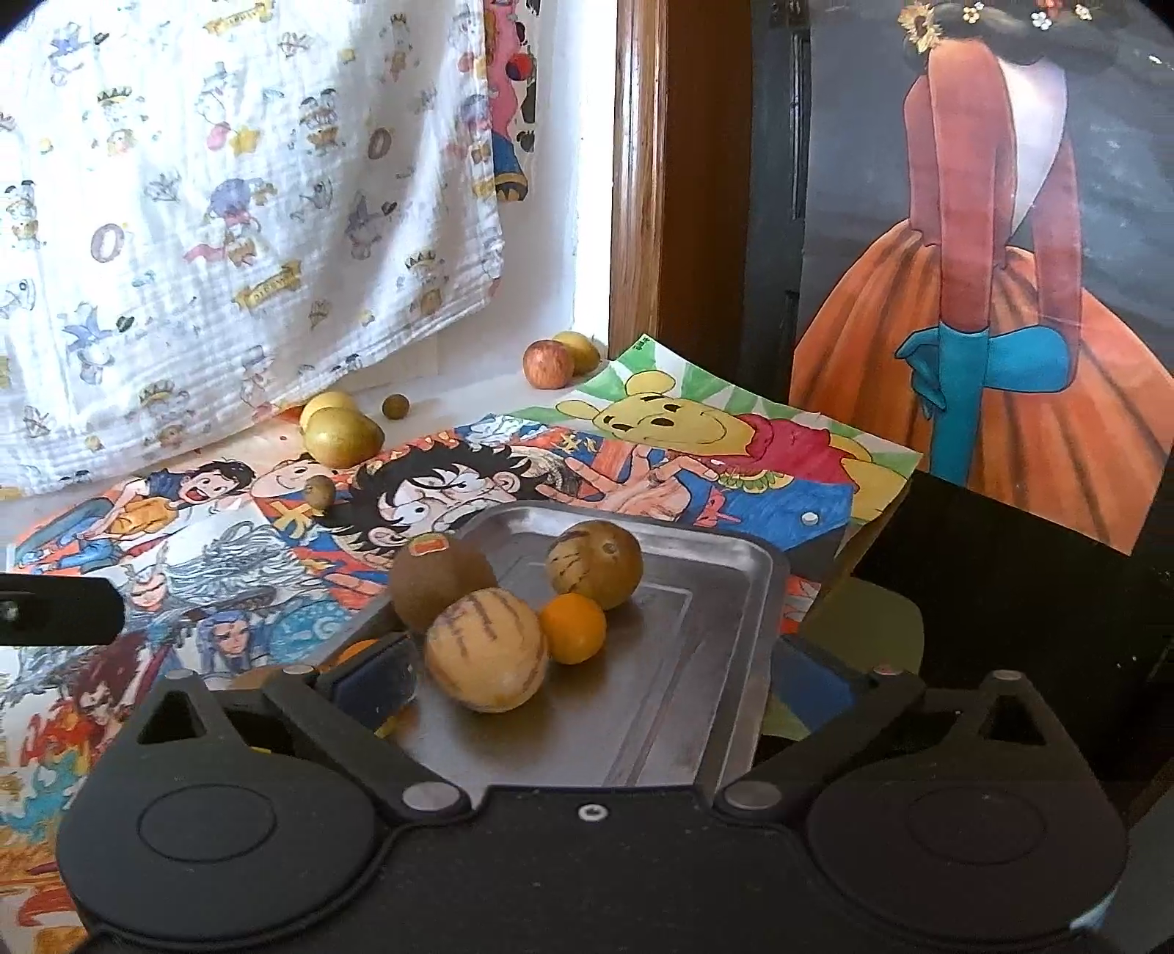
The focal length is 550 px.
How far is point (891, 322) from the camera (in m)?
0.638
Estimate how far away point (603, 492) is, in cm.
40.5
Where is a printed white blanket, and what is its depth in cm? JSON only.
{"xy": [246, 200], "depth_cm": 35.7}
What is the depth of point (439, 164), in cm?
48.1
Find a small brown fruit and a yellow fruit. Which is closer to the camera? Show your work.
Small brown fruit: pixel (596, 561), depth ≈ 27.1 cm
Yellow fruit: pixel (572, 621), depth ≈ 24.3 cm
Compare the depths: 24.3 < 27.1
Closer to the camera: yellow fruit
